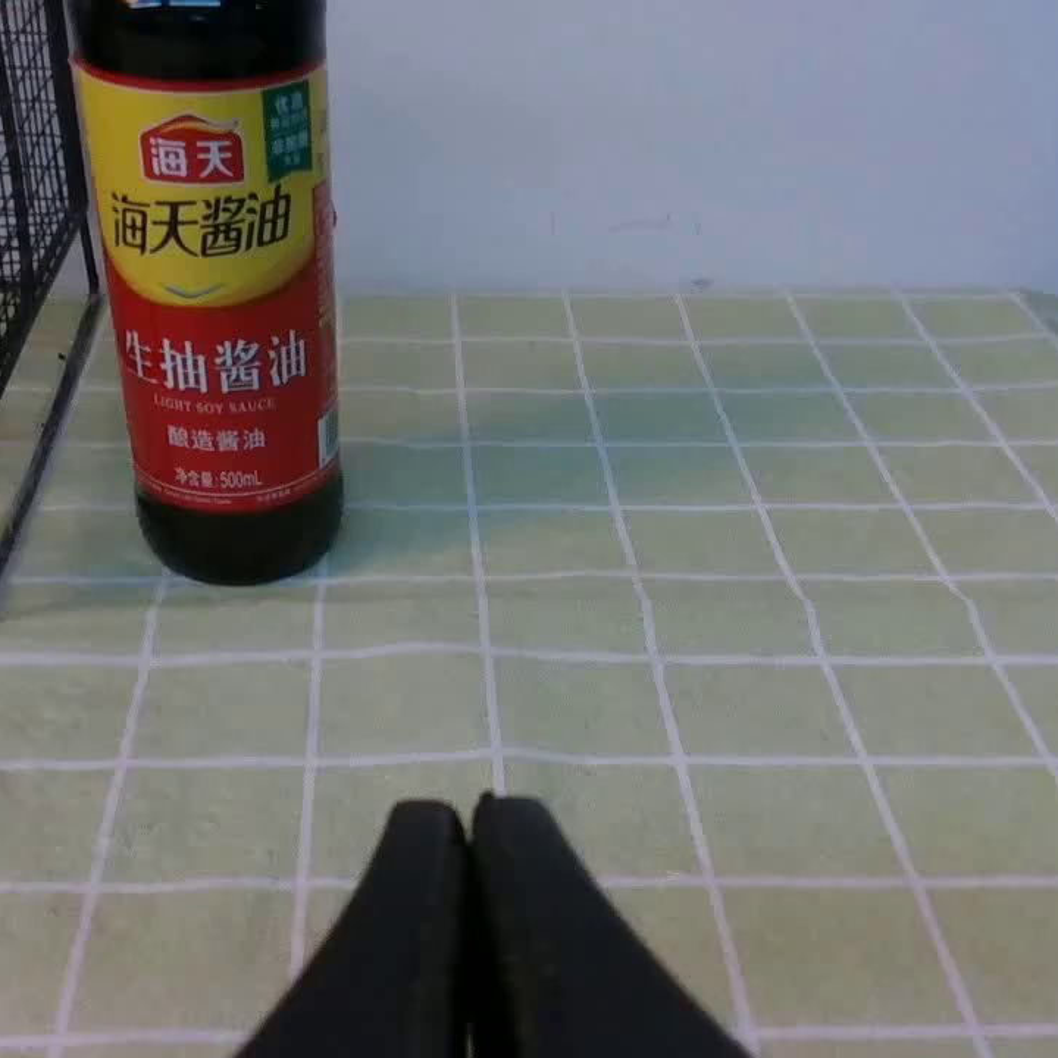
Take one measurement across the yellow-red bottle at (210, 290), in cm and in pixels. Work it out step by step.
Physical size ≈ 5.8 cm
Endpoints: (109, 295), (333, 286)
Size in the image = √((333 − 109)² + (295 − 286)²) = 224 px
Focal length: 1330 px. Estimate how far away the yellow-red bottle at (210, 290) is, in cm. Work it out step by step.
Distance = focal length × physical size / size in the image = 1330 × 5.8 / 224 = 34.4 cm
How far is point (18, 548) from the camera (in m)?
0.419
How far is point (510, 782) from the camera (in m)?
0.336
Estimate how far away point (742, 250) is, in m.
0.580
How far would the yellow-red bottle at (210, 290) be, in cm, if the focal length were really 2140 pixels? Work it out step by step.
Distance = focal length × physical size / size in the image = 2140 × 5.8 / 224 = 55.4 cm
